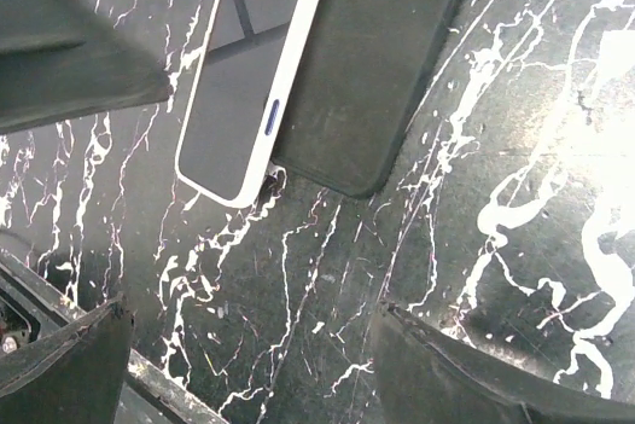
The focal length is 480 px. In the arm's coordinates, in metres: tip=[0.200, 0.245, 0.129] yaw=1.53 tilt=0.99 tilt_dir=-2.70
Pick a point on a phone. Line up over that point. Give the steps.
Phone: pixel (266, 4)
Spot straight below the gripper: (381, 281)
Gap right in the image ≈ -0.067 m
Gap up in the image ≈ 0.156 m
Image right, in the arm's axes = (cos(yaw), sin(yaw)) = (cos(1.53), sin(1.53)) = (0.041, 0.999)
Image up, in the arm's axes = (-sin(yaw), cos(yaw)) = (-0.999, 0.041)
Move = gap right × image right + gap up × image up = -0.067 × (0.041, 0.999) + 0.156 × (-0.999, 0.041) = (-0.159, -0.061) m
Goal = tip + move = (0.200, 0.245) + (-0.159, -0.061) = (0.041, 0.184) m
Distance to move = √((-0.159)² + (-0.061)²) = 0.170 m
Lined up before moving (within 0.02 m)? 0.170 ≥ 0.02, so no
